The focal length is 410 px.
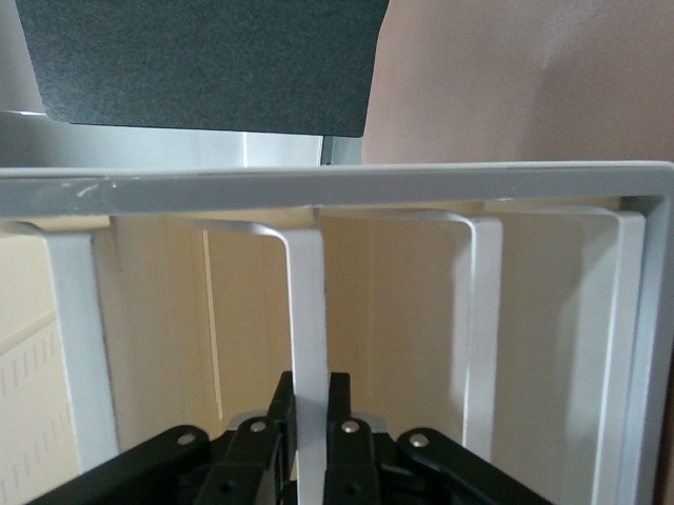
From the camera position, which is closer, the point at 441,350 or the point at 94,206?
the point at 94,206

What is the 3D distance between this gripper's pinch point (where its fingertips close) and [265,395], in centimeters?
9.4

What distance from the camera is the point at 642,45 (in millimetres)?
185

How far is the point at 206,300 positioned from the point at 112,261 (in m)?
0.10

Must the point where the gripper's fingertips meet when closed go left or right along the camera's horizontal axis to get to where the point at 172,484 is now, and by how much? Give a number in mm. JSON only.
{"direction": "left", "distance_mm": 33}

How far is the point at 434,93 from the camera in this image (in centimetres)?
37.9

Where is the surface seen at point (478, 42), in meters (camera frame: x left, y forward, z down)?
(-0.106, 0.309, -0.164)

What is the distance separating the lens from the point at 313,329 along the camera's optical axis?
0.433ft

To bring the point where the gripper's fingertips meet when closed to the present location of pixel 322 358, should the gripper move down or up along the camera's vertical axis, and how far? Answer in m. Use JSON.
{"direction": "up", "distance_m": 0.029}

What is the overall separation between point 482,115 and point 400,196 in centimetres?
21.4

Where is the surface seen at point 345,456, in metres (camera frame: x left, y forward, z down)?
(-0.001, 0.103, 0.050)

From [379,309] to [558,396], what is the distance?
10.2cm

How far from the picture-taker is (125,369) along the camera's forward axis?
13.8 centimetres

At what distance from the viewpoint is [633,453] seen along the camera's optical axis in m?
0.17

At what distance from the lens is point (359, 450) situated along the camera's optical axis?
0.11 m

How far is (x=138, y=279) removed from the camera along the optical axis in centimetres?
15.1

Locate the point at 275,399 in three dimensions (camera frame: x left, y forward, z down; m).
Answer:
(0.022, 0.139, 0.049)

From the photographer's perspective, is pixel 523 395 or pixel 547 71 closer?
pixel 523 395

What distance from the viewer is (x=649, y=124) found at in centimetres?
18.2

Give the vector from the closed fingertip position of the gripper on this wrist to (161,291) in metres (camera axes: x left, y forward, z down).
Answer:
(0.066, 0.008, -0.047)

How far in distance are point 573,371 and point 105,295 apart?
0.659 feet

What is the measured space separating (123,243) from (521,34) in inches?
10.53

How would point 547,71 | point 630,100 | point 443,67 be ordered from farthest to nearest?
point 443,67
point 547,71
point 630,100

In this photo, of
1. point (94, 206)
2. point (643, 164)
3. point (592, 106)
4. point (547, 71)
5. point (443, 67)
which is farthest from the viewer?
point (443, 67)

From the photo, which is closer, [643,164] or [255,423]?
[255,423]

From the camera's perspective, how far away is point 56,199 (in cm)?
11.2

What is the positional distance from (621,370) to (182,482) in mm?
175
